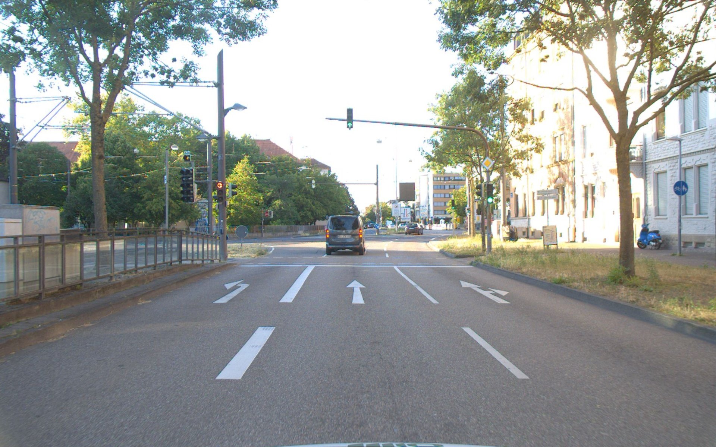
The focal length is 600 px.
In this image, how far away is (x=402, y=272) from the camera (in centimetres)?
1941

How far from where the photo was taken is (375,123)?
25.7 m

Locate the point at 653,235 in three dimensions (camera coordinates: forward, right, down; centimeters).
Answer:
(2818, 1358, 69)

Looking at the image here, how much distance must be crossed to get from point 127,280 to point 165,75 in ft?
21.0

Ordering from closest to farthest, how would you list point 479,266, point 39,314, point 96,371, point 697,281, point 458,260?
point 96,371 < point 39,314 < point 697,281 < point 479,266 < point 458,260

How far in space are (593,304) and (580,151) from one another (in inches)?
1133

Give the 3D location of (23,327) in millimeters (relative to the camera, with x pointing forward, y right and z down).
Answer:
(8139, -4601, 1384)

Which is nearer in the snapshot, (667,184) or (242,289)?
(242,289)

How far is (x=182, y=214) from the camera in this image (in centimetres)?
6905

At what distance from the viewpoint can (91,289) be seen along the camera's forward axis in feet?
35.5

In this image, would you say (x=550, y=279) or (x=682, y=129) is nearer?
(x=550, y=279)

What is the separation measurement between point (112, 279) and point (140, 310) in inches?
81.2

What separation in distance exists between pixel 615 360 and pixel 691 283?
762cm

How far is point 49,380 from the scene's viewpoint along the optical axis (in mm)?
6018

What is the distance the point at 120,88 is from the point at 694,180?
23.5 metres

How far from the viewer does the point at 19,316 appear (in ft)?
27.1

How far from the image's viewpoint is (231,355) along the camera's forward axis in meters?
7.07

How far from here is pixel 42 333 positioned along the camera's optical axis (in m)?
7.91

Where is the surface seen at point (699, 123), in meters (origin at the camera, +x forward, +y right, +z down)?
(26.02, 14.51, -3.97)

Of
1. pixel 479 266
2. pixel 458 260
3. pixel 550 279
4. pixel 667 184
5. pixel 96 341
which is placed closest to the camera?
pixel 96 341

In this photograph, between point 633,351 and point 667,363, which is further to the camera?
point 633,351

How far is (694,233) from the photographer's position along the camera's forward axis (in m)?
26.2

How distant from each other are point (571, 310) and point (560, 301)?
132 centimetres
